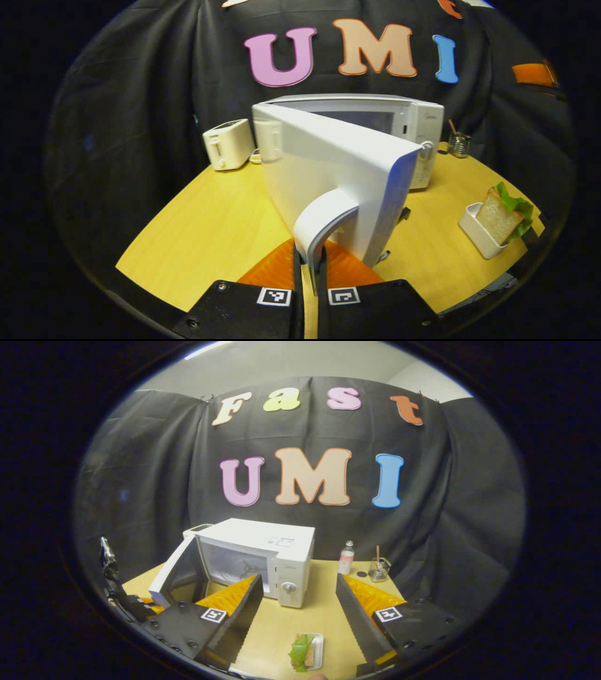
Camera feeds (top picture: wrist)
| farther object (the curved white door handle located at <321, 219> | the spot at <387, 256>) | the spot at <387, 256> |
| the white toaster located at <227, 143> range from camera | 21.3 inches |
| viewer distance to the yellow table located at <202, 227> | 13.3 inches |
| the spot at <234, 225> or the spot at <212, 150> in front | the spot at <234, 225> |
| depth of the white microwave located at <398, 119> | 12.7 inches |
